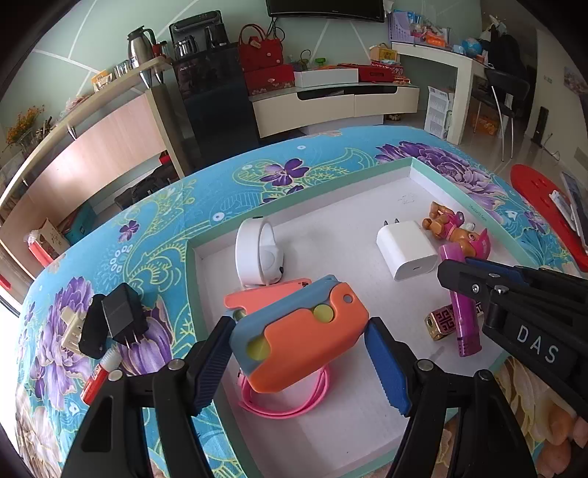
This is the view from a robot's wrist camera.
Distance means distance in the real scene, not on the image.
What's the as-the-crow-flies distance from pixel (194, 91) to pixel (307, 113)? 65.1cm
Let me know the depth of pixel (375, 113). 126.8cm
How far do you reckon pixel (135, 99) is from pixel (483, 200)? 144.5cm
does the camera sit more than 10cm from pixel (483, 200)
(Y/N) Y
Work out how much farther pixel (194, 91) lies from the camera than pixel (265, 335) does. 66.2cm
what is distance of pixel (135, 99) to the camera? 72.9cm
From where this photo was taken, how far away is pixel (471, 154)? 114.1cm
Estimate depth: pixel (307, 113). 111.5cm
